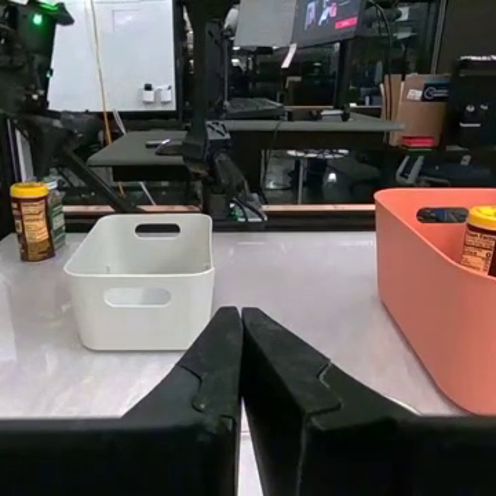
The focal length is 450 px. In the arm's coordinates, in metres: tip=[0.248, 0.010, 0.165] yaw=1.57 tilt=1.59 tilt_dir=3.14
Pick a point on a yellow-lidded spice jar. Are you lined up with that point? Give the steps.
Yellow-lidded spice jar: pixel (493, 225)
Going straight down, the gripper lands: below the image
Gap right in the image ≈ 0.263 m
Gap up in the image ≈ 0.291 m
Image right, in the arm's axes = (cos(yaw), sin(yaw)) = (cos(1.57), sin(1.57)) = (0.001, 1.000)
Image up, in the arm's axes = (-sin(yaw), cos(yaw)) = (-1.000, 0.001)
Move = gap right × image right + gap up × image up = 0.263 × (0.001, 1.000) + 0.291 × (-1.000, 0.001) = (-0.291, 0.263) m
Target = tip + move = (0.248, 0.010) + (-0.291, 0.263) = (-0.043, 0.273) m
Length of the move = √((-0.291)² + 0.263²) = 0.392 m
Lined up (within 0.02 m)? 0.392 ≥ 0.02, so no
